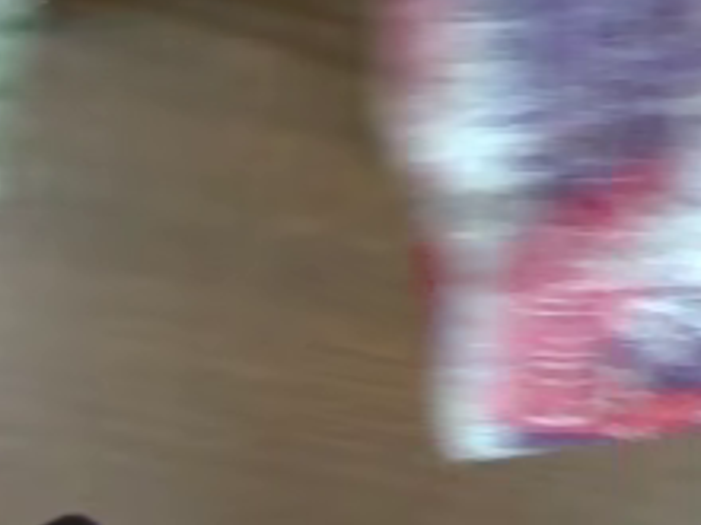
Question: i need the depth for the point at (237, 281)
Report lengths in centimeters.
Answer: 25.6

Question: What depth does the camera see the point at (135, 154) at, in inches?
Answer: 9.7

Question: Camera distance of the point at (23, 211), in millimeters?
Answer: 261

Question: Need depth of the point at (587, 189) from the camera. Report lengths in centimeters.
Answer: 15.8

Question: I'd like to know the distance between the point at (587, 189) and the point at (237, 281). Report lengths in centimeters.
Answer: 11.7

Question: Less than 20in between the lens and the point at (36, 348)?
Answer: Yes.

